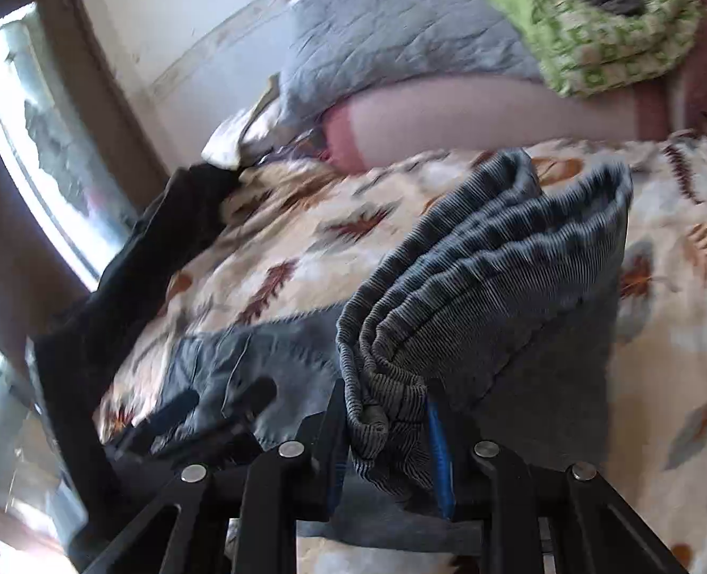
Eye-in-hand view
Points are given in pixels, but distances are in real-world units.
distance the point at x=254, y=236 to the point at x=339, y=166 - 27.9 centimeters
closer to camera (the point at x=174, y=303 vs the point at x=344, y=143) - the point at x=174, y=303
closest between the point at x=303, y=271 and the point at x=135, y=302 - the point at x=303, y=271
